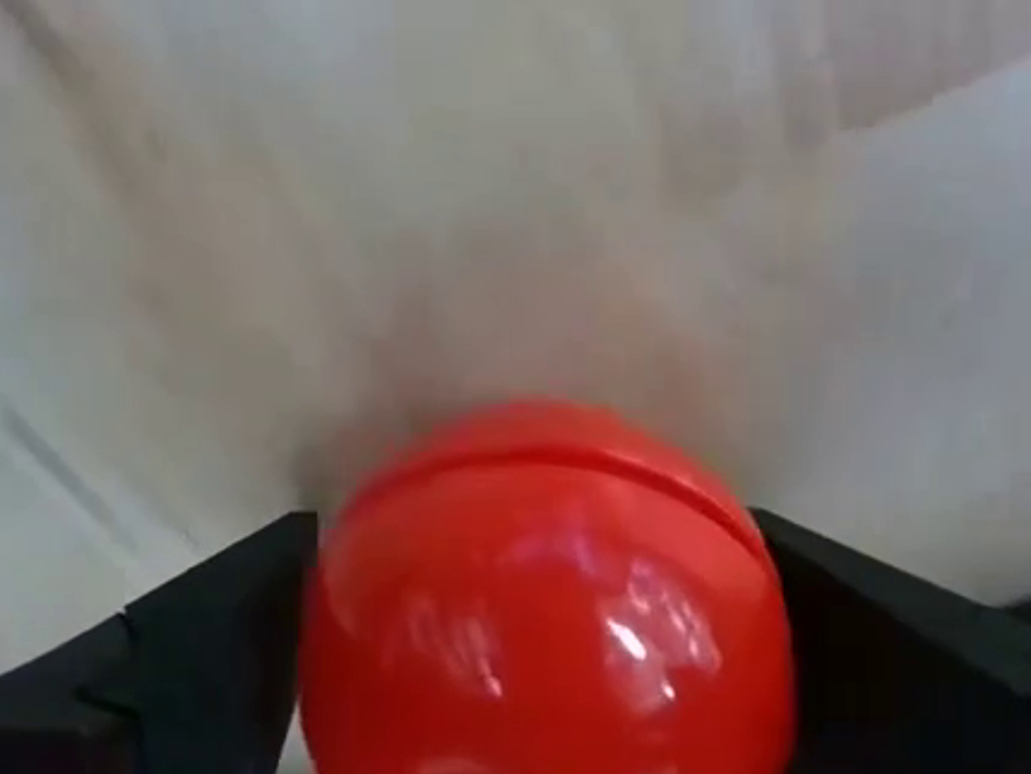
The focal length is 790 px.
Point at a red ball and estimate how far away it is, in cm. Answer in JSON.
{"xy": [549, 638], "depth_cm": 7.3}
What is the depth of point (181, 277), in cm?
8.6
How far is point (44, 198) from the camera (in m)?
0.082
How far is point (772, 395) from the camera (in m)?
0.093
